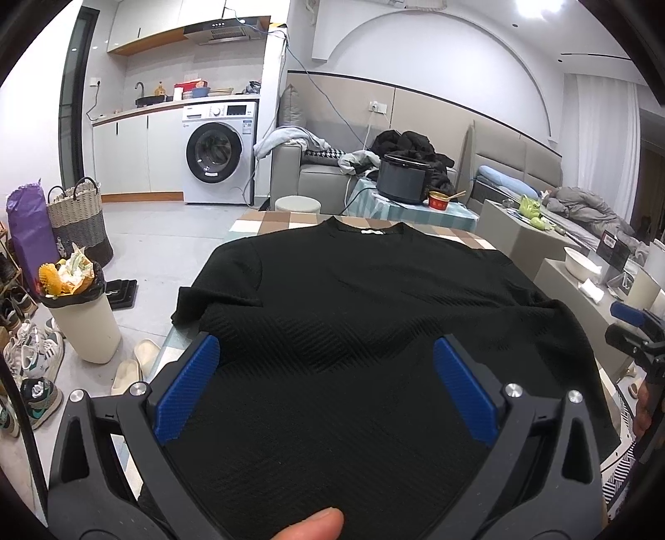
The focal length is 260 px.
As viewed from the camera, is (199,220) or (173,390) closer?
(173,390)

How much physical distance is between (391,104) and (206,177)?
216.8cm

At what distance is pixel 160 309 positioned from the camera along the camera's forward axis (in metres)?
1.08

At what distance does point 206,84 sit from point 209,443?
126.72 inches

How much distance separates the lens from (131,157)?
199.8 cm

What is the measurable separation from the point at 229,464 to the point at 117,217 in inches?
105.28

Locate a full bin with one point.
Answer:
[81, 311]

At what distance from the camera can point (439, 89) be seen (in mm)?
2390

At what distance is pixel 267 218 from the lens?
0.70m

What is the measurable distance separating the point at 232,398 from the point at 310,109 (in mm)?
2857

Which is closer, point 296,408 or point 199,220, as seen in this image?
point 296,408

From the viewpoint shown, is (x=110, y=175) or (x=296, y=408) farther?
(x=110, y=175)

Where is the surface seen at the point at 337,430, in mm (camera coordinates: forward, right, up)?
(209, 13, -159)

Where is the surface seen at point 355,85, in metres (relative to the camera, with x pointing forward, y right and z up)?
(2.380, 0.347, 2.003)

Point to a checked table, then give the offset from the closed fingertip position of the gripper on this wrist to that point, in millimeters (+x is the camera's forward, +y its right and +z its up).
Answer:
(274, 220), offset (560, -134, 155)

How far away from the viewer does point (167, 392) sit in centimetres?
6.8

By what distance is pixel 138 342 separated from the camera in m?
0.88

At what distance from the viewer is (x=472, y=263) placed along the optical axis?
55.0cm

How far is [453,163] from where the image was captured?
84.98 inches
